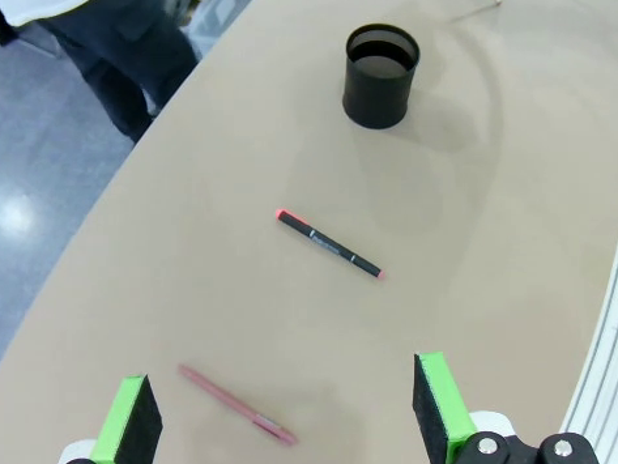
What's the range from the camera to the spot at pixel (306, 198)?
It's 21.4 inches away.
The spot at pixel (67, 425) to the spot at pixel (306, 198), how far?
Straight line: 15.0 inches.
Identify the one closer to the camera: the spot at pixel (207, 47) or the spot at pixel (339, 418).
The spot at pixel (339, 418), by the look of it.
Depth to the spot at pixel (190, 229), please.
Estimated at 21.0 inches.
Which has the larger depth value, the spot at pixel (537, 82) or the spot at pixel (67, 425)?
the spot at pixel (537, 82)
What distance separates the spot at pixel (21, 241) from the camera?
Its depth is about 62.2 inches.
